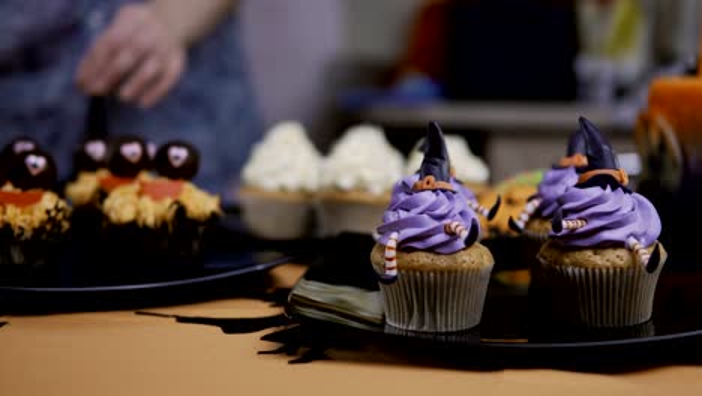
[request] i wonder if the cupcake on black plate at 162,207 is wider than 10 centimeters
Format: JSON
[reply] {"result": false}
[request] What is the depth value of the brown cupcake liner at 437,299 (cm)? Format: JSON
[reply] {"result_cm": 79}
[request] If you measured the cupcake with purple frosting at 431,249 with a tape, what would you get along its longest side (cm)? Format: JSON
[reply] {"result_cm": 12}
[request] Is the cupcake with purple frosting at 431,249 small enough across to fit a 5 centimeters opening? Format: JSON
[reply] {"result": false}
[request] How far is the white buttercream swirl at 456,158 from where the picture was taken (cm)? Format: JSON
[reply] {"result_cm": 114}
